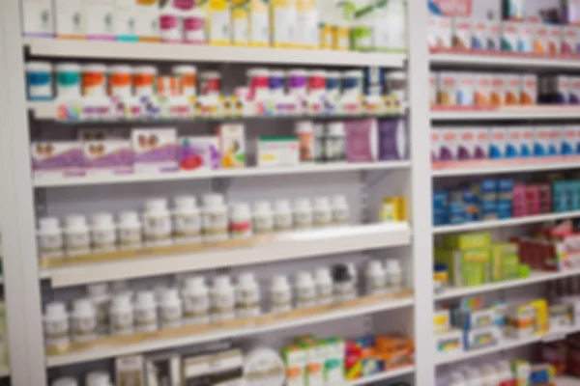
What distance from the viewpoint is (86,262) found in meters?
2.43

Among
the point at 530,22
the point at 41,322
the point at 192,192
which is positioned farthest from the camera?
the point at 530,22

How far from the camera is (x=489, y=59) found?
3.30 m

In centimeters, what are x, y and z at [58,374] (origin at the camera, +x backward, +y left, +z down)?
(-270, 108, 85)

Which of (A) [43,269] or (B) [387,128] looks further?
(B) [387,128]

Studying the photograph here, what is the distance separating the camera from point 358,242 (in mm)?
2938

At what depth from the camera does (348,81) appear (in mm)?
2943

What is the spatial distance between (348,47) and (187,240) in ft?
4.22

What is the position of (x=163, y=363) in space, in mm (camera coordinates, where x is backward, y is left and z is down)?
(-2609, 571, 772)

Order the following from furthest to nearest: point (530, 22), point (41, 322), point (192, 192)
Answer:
point (530, 22), point (192, 192), point (41, 322)

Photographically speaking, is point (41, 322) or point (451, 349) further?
point (451, 349)

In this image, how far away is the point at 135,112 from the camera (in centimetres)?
246

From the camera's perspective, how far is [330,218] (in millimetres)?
2936

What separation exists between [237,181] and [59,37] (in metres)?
1.14

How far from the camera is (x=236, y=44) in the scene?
8.75ft

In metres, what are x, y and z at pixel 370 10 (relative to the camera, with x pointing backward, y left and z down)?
(-3.00, -0.42, -0.95)

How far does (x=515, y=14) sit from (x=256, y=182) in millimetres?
1898

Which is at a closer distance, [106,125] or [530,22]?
[106,125]

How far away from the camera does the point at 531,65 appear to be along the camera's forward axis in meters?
3.53

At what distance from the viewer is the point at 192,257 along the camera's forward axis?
2596mm

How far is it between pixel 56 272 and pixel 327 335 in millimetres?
1631

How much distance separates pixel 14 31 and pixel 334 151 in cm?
153

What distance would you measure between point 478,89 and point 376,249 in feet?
3.63
